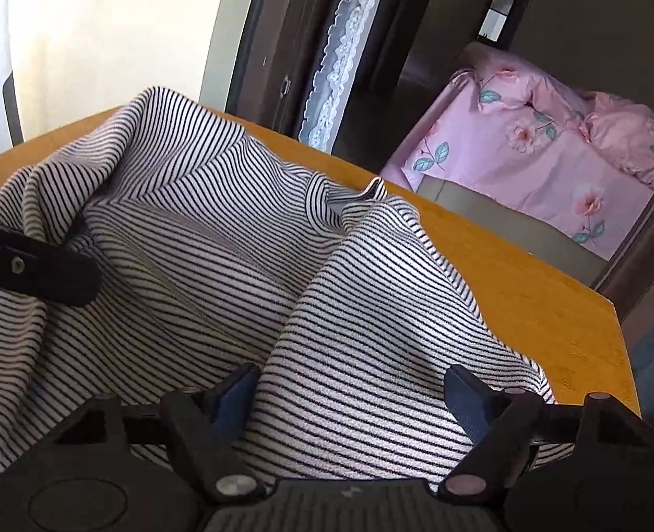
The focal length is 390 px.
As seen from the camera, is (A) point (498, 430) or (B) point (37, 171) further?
(B) point (37, 171)

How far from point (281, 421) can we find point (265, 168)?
183mm

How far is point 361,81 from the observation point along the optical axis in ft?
8.868

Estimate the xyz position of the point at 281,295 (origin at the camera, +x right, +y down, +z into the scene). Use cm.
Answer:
(-2.2, 1.4, 18.2)

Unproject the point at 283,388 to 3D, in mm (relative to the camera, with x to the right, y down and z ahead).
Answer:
(-16, 45, 139)

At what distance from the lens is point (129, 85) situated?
55.1 centimetres

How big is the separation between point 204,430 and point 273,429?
0.059 m

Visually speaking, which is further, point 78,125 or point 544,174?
point 544,174

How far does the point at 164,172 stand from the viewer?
22.1cm

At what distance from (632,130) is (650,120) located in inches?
3.62

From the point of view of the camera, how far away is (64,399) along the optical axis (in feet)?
0.371

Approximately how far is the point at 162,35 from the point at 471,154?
36.06 inches

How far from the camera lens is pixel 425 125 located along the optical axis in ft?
3.704

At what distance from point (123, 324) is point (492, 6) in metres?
4.421

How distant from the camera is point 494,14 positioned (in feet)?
10.154

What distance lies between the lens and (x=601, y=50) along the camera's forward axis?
7.161 ft

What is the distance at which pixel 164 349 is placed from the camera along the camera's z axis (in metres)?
0.153

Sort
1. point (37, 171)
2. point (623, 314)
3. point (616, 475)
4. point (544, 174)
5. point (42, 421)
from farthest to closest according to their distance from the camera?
1. point (544, 174)
2. point (623, 314)
3. point (37, 171)
4. point (42, 421)
5. point (616, 475)

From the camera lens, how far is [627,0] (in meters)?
1.847

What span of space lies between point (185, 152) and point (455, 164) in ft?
3.412

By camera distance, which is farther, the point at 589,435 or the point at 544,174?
the point at 544,174

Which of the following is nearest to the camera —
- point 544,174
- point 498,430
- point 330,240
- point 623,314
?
point 498,430

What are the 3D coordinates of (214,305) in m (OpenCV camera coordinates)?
(-0.052, 0.018, 0.171)
